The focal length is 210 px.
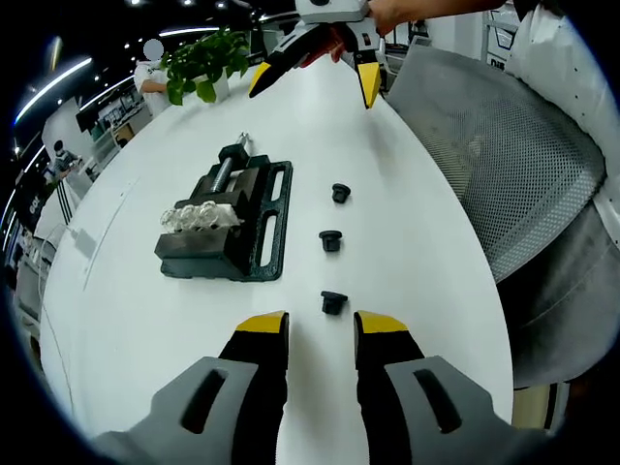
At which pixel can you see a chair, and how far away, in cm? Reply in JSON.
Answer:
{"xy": [484, 165], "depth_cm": 17.7}

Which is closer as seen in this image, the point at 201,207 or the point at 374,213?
the point at 201,207

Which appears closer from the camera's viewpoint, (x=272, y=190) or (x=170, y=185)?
(x=272, y=190)

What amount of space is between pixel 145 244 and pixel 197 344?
0.552ft

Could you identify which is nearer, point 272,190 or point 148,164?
point 272,190

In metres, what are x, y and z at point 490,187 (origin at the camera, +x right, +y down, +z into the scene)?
(0.196, -0.044, 0.166)

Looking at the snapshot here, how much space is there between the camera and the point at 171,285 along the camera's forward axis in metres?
0.162

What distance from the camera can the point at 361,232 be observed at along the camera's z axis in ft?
0.590

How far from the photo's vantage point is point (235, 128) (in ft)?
1.235

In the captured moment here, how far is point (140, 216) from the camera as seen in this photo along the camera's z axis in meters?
0.244

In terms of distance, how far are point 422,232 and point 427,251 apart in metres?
0.021

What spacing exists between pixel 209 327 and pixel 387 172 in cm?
24.5

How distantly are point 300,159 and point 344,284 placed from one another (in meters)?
0.180

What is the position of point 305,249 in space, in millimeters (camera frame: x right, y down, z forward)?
(-10, 20, 175)

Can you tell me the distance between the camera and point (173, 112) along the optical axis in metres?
0.721

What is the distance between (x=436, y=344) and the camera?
110 millimetres

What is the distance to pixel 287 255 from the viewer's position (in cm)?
17.4

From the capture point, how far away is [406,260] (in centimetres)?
15.7
